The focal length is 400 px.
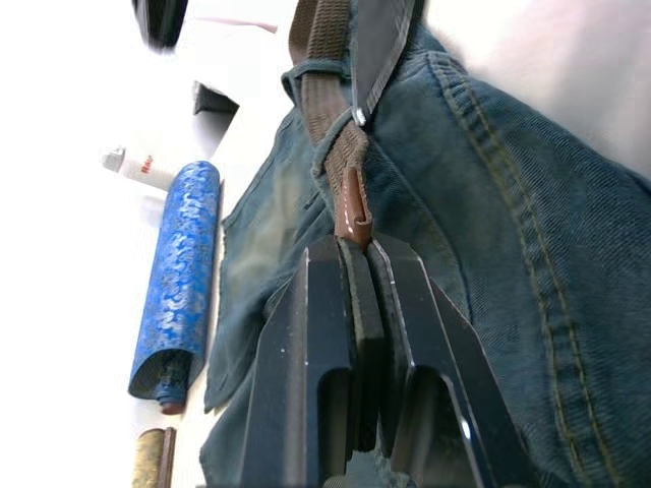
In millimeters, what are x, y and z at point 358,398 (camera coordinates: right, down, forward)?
(5, 25, 64)

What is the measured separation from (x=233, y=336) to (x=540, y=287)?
0.296m

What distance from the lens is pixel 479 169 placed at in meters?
0.170

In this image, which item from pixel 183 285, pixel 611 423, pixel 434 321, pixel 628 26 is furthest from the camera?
pixel 183 285

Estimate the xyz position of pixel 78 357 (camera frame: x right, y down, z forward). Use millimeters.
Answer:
(-371, 173, 597)

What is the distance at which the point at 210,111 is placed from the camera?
3.075 ft

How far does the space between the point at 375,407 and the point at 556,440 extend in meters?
0.087

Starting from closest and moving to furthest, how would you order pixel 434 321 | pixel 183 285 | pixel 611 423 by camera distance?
pixel 434 321 → pixel 611 423 → pixel 183 285

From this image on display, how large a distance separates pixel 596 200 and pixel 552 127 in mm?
38

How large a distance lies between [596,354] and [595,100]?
0.097 meters

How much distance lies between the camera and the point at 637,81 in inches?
5.53

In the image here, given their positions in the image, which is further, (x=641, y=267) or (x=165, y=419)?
(x=165, y=419)

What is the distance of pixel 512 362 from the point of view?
0.140 meters

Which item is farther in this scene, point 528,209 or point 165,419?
point 165,419

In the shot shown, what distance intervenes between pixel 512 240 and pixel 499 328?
0.115 ft

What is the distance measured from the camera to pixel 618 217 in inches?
4.94

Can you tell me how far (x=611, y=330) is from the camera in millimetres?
118

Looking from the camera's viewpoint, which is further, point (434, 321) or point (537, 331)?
point (537, 331)

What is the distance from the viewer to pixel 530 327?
13.9cm

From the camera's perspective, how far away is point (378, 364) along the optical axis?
0.208 ft

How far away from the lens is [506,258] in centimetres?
15.7

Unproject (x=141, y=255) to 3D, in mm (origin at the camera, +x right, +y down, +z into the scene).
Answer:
(-342, 24, 745)

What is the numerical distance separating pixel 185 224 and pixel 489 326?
0.554 m
